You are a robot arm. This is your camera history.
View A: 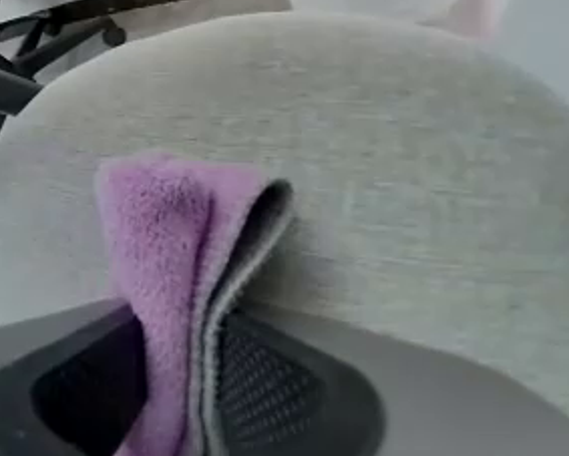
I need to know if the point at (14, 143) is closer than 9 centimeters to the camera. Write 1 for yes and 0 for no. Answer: 0
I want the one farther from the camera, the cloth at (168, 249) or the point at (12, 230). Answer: the point at (12, 230)
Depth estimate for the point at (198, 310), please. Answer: around 9.7 centimeters
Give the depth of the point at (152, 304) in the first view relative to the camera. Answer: around 9.1 centimeters
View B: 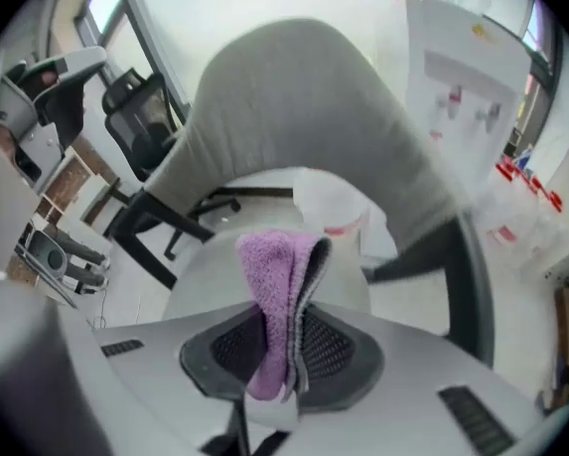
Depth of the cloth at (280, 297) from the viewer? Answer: around 9.1 centimeters
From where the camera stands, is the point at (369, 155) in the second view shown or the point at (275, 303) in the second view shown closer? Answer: the point at (275, 303) in the second view shown
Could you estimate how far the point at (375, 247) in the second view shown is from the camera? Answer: around 61.3 centimeters
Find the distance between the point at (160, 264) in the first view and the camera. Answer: around 9.0 centimeters
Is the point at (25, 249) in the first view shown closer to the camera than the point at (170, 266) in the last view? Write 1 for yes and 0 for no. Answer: 1
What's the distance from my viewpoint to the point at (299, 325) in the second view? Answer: around 9.1 centimeters
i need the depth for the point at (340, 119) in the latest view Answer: around 18.1 centimeters
